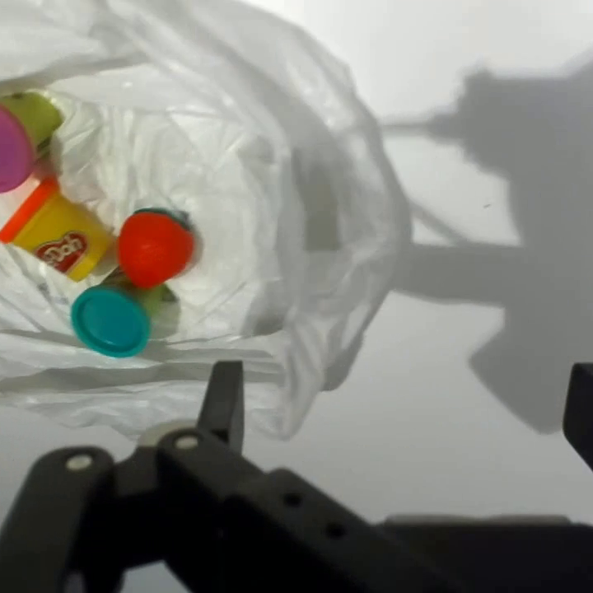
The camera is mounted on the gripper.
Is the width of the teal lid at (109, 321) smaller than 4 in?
Yes

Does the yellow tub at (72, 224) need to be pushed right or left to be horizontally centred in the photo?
Right

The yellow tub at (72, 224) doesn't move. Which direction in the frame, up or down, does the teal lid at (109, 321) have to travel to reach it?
Up

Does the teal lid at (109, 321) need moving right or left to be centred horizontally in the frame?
Right

